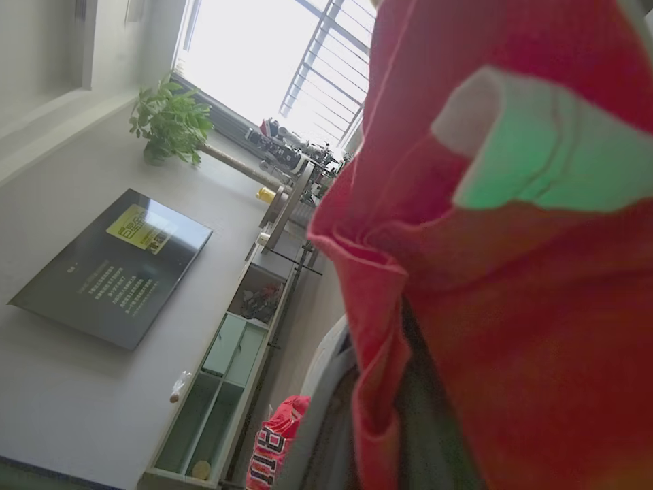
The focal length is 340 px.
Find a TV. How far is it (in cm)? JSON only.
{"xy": [102, 288], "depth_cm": 206.5}
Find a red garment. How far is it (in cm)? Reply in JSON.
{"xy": [277, 433], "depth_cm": 42.3}
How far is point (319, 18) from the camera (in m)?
2.679
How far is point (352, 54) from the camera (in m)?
2.866
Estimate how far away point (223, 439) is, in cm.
179.1
